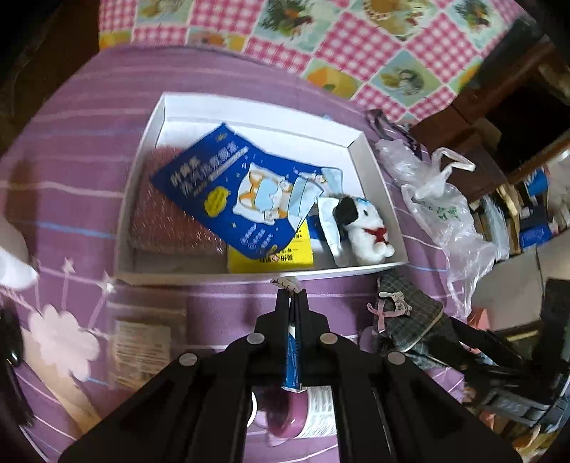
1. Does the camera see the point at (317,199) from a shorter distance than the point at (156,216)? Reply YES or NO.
NO.
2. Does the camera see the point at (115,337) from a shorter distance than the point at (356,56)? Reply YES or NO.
YES.
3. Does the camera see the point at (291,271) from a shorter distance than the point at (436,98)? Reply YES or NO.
YES.
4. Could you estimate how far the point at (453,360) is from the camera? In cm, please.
~11.2 cm.
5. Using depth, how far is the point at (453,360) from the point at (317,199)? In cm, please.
~18.5 cm.
